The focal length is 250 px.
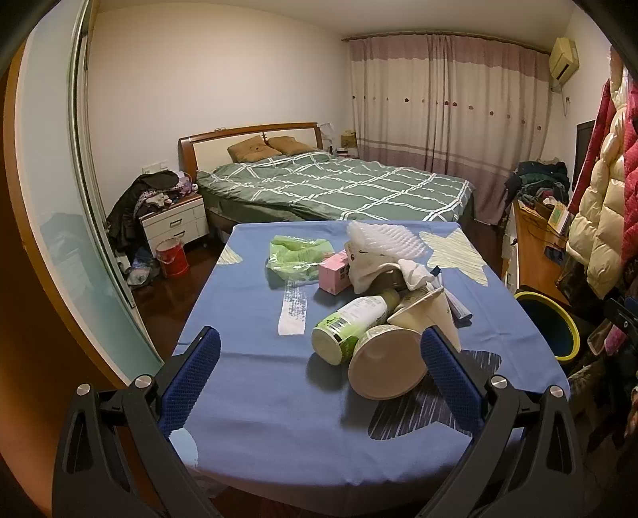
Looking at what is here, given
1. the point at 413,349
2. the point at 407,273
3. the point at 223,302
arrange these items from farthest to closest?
1. the point at 223,302
2. the point at 407,273
3. the point at 413,349

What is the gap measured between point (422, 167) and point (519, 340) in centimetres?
322.2

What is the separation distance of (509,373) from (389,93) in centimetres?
366.1

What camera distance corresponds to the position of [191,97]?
1779 mm

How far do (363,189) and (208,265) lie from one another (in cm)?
136.1

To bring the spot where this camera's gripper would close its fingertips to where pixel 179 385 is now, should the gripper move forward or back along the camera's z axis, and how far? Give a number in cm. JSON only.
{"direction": "back", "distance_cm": 6.2}

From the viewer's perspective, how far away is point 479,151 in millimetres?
2338

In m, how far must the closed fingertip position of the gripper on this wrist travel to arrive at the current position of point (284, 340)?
0.229

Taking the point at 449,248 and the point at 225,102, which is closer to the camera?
the point at 449,248

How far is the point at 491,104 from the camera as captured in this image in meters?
1.946

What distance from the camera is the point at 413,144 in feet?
9.564

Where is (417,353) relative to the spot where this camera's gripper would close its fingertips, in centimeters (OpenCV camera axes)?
(11.2, 6.7, 11.4)

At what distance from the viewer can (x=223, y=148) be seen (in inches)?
87.36

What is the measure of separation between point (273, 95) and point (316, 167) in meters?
1.224

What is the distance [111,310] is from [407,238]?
872mm

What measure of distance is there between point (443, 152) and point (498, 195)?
36.16 inches

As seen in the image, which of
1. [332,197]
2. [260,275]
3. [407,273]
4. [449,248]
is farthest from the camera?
[332,197]

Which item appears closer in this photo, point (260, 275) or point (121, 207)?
point (260, 275)

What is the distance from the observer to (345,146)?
11.838 feet

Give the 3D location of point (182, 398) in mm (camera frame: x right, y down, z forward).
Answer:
(-48, 49, 68)

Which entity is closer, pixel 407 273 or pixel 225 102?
pixel 407 273

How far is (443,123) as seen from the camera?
8.188 ft

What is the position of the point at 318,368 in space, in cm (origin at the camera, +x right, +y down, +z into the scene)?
(0.2, 13.8, 29.8)

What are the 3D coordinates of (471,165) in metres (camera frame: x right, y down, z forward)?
(1.956, -1.235, 2.480)

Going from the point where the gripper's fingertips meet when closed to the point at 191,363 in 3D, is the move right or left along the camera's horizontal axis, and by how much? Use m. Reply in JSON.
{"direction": "left", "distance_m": 0.048}

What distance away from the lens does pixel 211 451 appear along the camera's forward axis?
0.191 meters

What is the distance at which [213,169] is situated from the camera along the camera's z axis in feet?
7.240
